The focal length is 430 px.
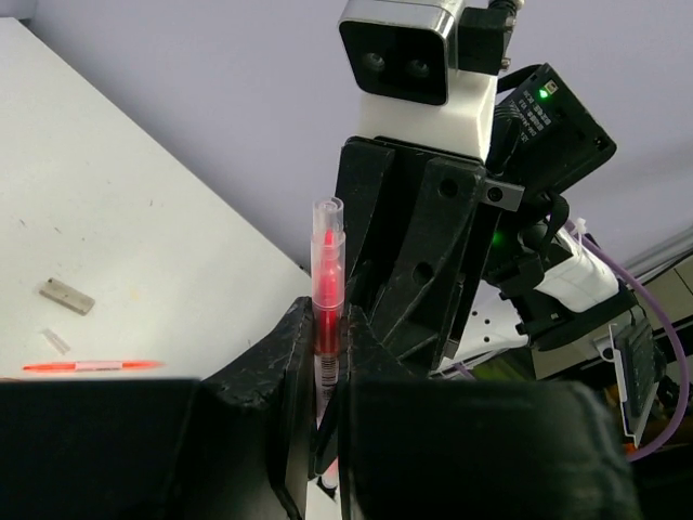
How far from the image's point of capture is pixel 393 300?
6.39 inches

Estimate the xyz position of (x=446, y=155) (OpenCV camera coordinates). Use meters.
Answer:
(0.040, -0.043, 0.168)

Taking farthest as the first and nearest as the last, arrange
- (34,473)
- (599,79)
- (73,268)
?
(599,79) → (73,268) → (34,473)

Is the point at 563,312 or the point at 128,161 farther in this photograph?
the point at 128,161

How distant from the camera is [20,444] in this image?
31mm

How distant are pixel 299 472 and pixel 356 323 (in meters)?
0.045

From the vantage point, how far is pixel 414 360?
191 mm

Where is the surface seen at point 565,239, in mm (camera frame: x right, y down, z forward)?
(180, -20, 347)

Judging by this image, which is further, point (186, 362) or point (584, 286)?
point (186, 362)

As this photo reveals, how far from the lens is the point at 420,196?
0.165m

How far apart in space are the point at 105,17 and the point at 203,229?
0.383m

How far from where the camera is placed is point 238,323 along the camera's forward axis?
0.646 metres

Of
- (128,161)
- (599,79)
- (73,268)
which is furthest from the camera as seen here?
(128,161)

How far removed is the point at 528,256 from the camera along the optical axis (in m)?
0.291

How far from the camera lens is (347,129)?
27.67 inches

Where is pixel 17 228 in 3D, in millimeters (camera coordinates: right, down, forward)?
(-392, -43, 502)

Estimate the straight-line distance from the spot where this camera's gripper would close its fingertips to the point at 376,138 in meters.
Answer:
0.086

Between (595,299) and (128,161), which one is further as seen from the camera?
(128,161)

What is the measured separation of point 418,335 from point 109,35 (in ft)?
2.602

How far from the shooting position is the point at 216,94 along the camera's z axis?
28.34 inches

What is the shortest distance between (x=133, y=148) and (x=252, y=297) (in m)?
0.315

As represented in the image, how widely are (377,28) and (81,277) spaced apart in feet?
1.677

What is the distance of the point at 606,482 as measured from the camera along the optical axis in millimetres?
30

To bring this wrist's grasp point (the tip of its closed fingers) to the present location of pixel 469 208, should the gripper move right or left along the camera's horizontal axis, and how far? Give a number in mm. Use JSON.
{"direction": "right", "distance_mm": 52}

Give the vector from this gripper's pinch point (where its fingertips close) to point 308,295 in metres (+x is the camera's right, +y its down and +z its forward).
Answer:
(-0.065, 0.041, 0.642)

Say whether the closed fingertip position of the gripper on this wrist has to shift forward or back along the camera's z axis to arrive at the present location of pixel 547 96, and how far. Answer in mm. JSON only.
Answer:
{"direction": "forward", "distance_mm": 68}

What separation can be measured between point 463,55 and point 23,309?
0.512 metres
